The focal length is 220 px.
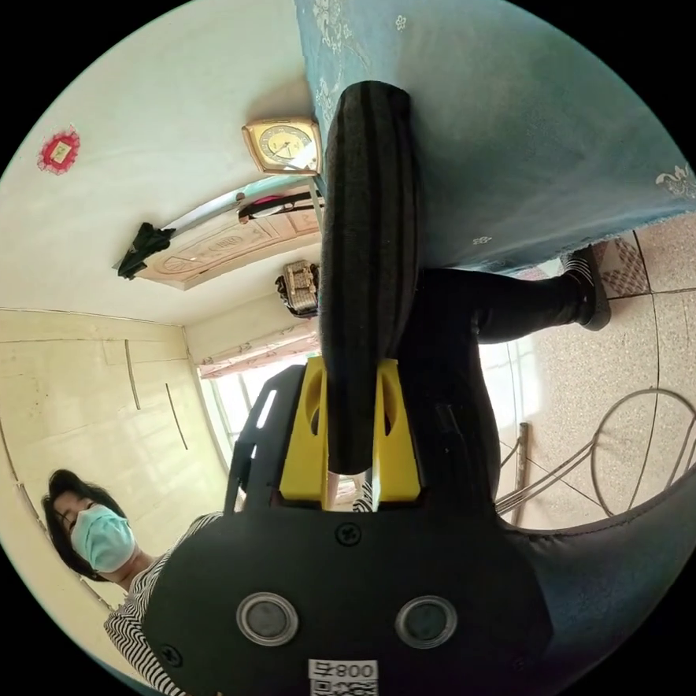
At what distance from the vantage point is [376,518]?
4.5 cm

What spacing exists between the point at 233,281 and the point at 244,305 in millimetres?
847

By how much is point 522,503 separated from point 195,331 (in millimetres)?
4599

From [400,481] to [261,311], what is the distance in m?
3.640

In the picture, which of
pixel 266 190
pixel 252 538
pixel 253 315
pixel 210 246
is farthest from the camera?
pixel 253 315

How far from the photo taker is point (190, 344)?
3415 mm

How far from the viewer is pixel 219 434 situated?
11.431 feet

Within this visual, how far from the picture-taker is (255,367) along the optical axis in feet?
11.030

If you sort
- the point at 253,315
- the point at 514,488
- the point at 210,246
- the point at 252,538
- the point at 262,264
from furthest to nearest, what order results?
the point at 253,315
the point at 262,264
the point at 210,246
the point at 514,488
the point at 252,538

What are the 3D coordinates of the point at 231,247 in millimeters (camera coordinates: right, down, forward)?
(-1143, -1003, 1920)

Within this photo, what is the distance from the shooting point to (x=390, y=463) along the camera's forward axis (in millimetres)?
65

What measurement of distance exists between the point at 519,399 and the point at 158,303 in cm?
367.6

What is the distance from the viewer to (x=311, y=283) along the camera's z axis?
2542 millimetres

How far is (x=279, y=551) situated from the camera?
1.45 inches

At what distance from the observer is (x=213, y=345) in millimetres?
3407

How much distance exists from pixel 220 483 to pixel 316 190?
4440 millimetres

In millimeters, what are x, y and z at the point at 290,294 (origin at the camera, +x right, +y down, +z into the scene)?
(-684, -640, 2551)

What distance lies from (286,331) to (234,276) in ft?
3.804

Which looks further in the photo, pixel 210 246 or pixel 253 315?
pixel 253 315

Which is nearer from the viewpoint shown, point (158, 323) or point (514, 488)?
point (514, 488)

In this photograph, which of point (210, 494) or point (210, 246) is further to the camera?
point (210, 494)

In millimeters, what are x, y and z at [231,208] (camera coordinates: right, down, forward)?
(-814, -987, 1270)

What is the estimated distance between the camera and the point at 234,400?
3644 millimetres
